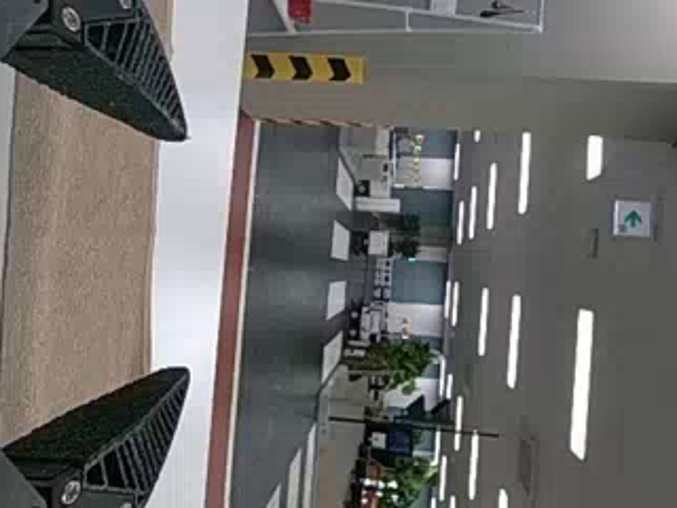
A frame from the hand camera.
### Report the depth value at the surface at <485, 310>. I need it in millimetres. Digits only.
8473

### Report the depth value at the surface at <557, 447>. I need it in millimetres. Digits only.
4368

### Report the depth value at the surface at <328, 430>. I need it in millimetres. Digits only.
7043

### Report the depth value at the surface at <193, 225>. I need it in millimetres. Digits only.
568

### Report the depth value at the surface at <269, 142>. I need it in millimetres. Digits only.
3577

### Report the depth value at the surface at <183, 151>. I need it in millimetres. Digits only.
528

